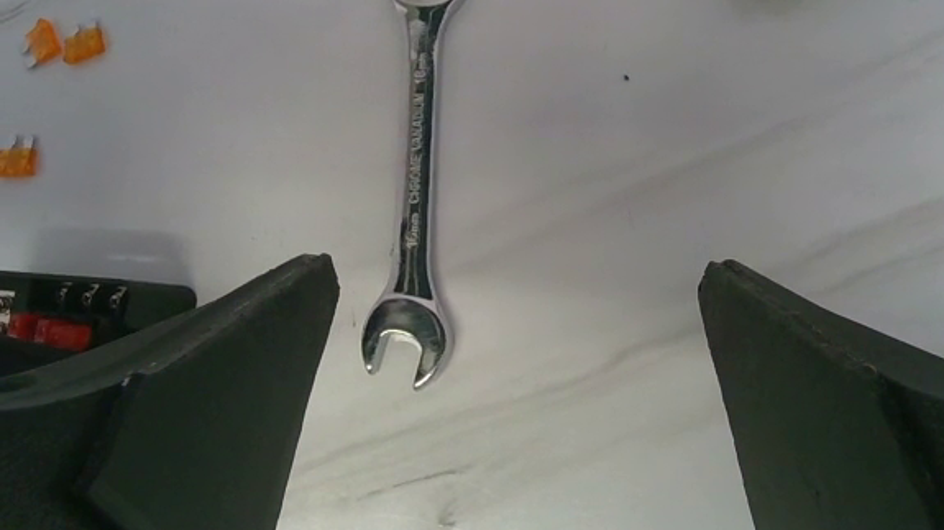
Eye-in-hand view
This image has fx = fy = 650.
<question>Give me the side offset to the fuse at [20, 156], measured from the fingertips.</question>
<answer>22.1 cm to the left</answer>
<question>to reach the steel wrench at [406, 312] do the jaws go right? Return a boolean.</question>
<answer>false</answer>
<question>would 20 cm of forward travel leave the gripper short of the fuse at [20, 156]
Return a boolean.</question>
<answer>false</answer>
